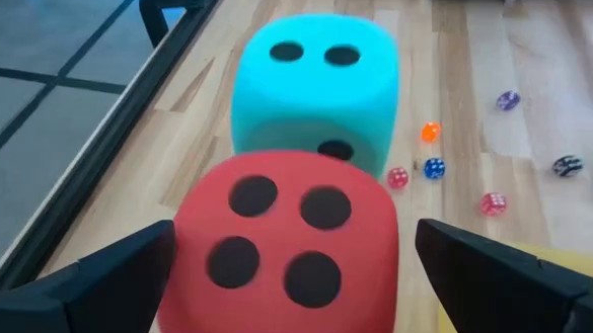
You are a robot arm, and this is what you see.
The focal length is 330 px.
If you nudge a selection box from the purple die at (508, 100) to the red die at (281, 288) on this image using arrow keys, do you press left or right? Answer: Left
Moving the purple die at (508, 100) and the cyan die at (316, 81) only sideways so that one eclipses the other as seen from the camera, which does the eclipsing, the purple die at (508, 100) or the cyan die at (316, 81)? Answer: The cyan die
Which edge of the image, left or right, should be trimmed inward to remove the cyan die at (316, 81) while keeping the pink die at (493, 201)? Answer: Left
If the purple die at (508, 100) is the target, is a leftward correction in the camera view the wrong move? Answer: Yes
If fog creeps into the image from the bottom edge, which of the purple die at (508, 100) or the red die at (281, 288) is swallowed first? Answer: The red die
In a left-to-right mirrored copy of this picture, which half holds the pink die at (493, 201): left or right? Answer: Left
